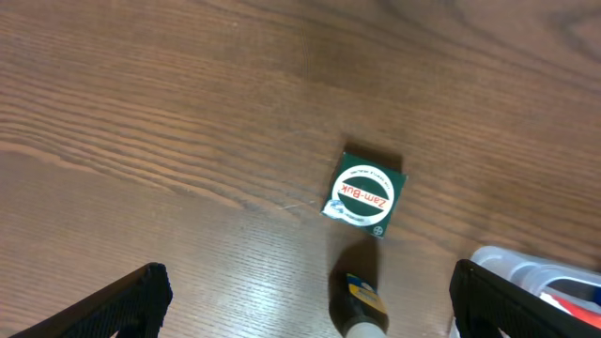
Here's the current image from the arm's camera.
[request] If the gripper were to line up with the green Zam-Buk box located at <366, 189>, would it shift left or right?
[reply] right
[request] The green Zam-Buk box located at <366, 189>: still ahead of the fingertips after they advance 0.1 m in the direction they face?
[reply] Yep
